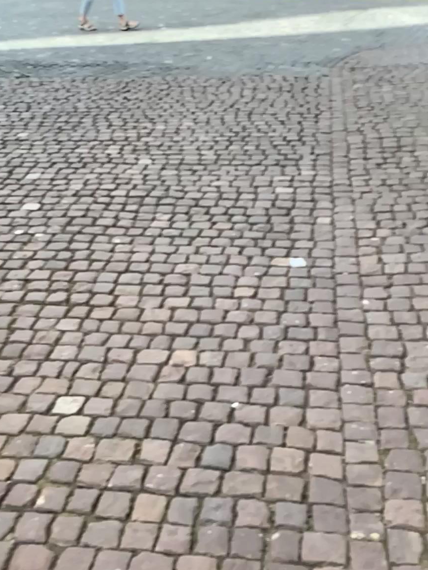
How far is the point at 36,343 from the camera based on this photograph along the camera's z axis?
3.00 metres

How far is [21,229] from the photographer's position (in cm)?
410

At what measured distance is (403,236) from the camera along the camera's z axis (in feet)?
12.5

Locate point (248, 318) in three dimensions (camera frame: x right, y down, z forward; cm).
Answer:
(14, 13, 312)

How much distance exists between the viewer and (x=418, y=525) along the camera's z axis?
2.02 metres

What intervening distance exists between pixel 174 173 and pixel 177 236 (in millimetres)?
967

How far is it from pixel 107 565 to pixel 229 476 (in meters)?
0.46

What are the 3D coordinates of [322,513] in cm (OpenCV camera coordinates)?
(29, 62, 208)

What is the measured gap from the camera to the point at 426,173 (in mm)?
4582

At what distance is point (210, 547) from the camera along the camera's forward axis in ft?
6.46

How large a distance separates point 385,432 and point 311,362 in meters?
0.47

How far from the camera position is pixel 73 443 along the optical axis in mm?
2404

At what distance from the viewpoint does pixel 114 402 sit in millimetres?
2599

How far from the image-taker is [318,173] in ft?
15.4

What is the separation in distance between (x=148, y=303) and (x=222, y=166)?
5.95 feet

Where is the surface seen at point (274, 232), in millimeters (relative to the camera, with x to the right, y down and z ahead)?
(299, -260, 3920)
